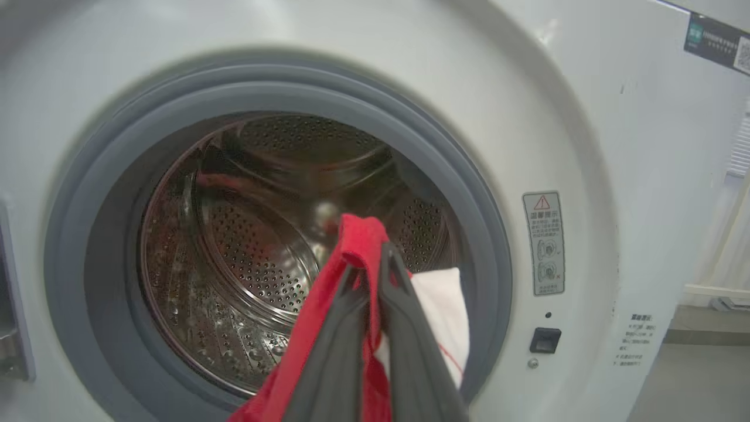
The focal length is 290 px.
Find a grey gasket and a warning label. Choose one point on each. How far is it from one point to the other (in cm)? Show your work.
Grey gasket: at (469, 194), depth ≈ 20.4 cm
Warning label: at (545, 244), depth ≈ 21.6 cm
Difference in the image plane ≈ 7.3 cm
Depth difference = 21.6 - 20.4 = 1.2 cm
Distance = √(difference in the image plane² + depth difference²) = √(7.3² + 1.2²) = 7.4 cm
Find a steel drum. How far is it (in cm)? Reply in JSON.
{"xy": [258, 234], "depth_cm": 56.1}
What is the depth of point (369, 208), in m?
0.527
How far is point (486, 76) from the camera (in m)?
0.187
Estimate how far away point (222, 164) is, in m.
0.513
